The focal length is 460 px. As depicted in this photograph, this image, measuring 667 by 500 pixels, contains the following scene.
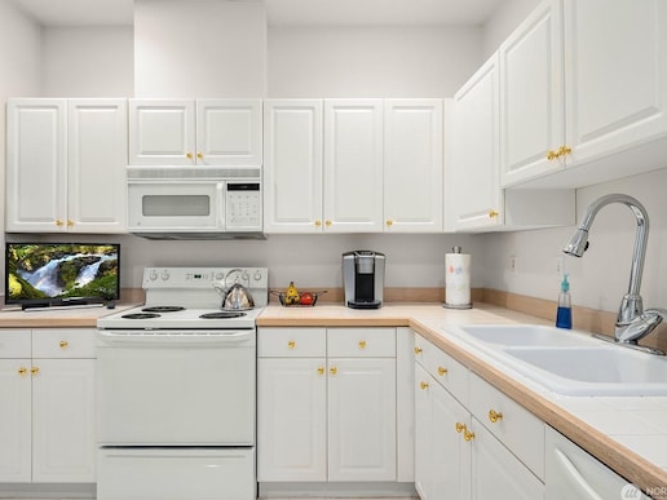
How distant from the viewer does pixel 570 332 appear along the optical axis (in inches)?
75.0

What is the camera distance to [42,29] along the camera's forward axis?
117 inches

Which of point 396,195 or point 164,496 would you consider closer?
point 164,496

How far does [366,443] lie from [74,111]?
2.53m

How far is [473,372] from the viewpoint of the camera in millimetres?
1493

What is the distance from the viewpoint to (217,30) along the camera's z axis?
9.07ft

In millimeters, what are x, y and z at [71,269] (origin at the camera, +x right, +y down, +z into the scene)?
(-1602, 119, 2707)

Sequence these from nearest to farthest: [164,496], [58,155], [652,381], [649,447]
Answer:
[649,447] → [652,381] → [164,496] → [58,155]

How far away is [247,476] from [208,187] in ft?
5.12

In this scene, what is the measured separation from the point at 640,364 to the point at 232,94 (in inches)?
95.8

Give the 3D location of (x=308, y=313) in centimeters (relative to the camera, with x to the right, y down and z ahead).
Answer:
(-14, 35, 253)

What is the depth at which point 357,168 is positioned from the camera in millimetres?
2751

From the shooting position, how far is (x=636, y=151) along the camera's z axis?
132 cm

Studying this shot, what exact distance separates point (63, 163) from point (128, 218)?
1.80ft

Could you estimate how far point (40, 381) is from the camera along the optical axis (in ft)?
7.53

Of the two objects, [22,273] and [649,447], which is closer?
[649,447]

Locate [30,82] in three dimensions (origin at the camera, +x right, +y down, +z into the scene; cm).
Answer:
(-198, -110, 285)

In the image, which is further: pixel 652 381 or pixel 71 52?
pixel 71 52

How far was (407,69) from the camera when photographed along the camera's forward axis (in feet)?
10.2

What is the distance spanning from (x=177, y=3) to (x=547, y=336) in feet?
9.05

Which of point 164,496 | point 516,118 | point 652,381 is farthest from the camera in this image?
point 164,496

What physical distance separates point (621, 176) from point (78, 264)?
2.84m

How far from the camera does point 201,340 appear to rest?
2250 mm
